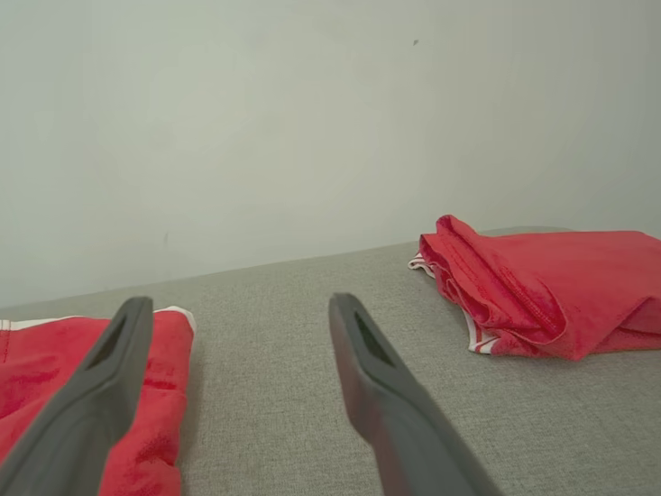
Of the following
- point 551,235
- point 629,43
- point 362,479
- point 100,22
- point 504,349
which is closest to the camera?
point 362,479

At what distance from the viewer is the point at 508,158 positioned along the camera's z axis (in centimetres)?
64.5

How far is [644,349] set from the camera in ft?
1.011

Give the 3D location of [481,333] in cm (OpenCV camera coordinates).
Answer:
(10.1, 5.9, 32.4)

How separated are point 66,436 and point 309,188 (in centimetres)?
57.5

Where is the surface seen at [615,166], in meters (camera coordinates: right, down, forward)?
(0.379, -0.110, 0.668)

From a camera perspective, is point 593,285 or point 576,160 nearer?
point 593,285

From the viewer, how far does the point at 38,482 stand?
56mm

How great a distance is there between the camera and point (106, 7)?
0.515 meters

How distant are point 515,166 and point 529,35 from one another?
0.529 ft

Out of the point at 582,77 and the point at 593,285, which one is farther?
the point at 582,77

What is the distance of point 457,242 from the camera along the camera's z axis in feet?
1.269

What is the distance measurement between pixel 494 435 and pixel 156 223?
0.518 m

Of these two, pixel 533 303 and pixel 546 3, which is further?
pixel 546 3

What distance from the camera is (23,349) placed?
251 millimetres

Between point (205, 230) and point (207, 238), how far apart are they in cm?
1.3

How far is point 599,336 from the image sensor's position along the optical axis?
29.0 centimetres

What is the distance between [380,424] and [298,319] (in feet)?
0.934

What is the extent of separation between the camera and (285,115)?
58.9 centimetres

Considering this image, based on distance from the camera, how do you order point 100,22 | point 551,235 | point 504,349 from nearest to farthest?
point 504,349
point 551,235
point 100,22

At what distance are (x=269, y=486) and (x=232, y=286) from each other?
241 millimetres

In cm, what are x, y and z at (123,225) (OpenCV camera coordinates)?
(-30.2, -3.4, 61.2)

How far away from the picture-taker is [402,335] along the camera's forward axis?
33.1 cm
